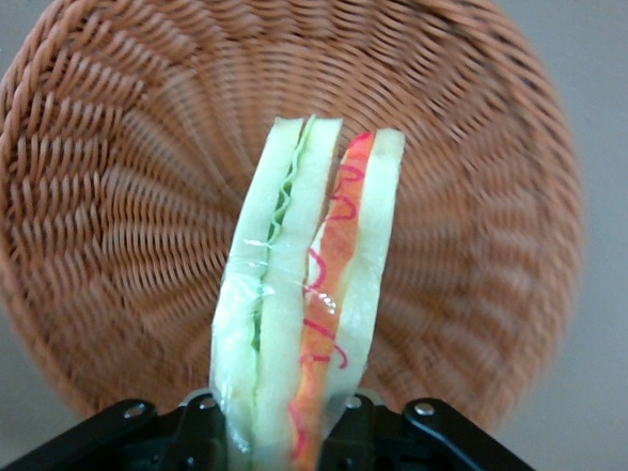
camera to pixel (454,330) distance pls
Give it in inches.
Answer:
9.5
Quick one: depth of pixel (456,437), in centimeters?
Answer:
9.1
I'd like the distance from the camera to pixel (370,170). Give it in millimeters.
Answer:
130
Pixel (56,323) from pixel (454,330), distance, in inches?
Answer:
9.0
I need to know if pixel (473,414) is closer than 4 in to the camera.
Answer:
nope
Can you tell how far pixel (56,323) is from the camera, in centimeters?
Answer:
23.6
